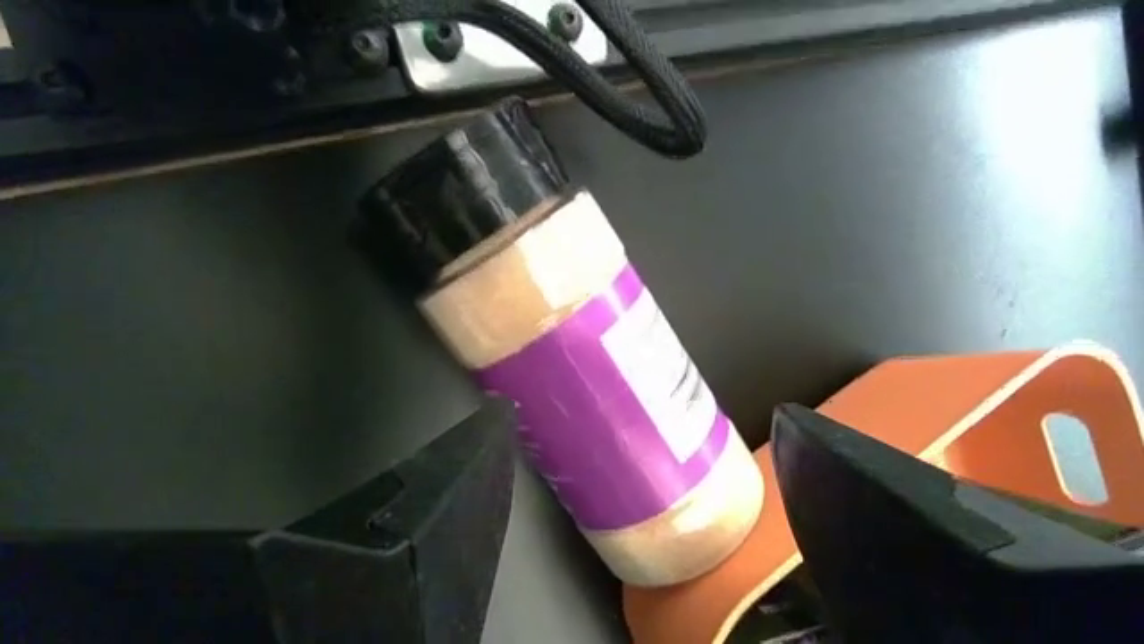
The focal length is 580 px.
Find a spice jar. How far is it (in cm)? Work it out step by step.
Pixel: (497, 240)
Opposite edges: (427, 147), (727, 555)
Span in pixels = sqrt((727 - 427)^2 + (555 - 147)^2) = 506 px
Real span: about 11.6 cm
Distance = focal length * real span / span in pixels = 580 * 11.6 / 506 = 13.3 cm
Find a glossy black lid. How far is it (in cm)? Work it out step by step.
Pixel: (467, 186)
Opposite edges: (425, 148), (489, 236)
Span in pixels = sqrt((489 - 425)^2 + (236 - 148)^2) = 109 px
Real span: about 2.3 cm
Distance = focal length * real span / span in pixels = 580 * 2.3 / 109 = 12.2 cm
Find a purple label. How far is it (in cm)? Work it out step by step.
Pixel: (626, 426)
Opposite edges: (558, 327), (673, 502)
Span in pixels = sqrt((673 - 558)^2 + (502 - 327)^2) = 209 px
Real span: about 4.9 cm
Distance = focal length * real span / span in pixels = 580 * 4.9 / 209 = 13.6 cm
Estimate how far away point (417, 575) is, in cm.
6.1
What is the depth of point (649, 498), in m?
0.133
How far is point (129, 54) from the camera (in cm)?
8.5
